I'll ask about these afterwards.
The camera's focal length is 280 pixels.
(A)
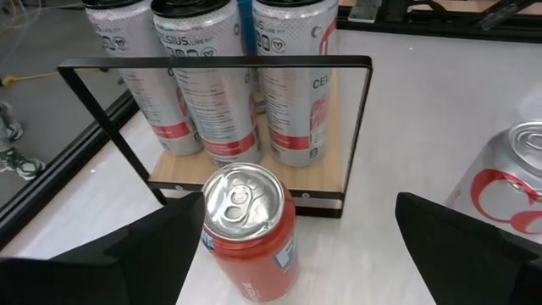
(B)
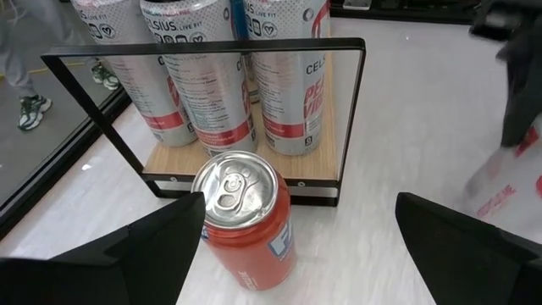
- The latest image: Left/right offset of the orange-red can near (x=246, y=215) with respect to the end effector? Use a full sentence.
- To line the gripper up with the orange-red can near (x=246, y=215), it needs to move 0.025 m left.
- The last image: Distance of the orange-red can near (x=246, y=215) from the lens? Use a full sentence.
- From where the picture was taken, the orange-red can near (x=246, y=215) is about 0.152 m away.
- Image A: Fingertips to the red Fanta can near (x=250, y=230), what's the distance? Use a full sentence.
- The straight-line distance between the gripper tips and the red Fanta can near (x=250, y=230) is 0.054 m.
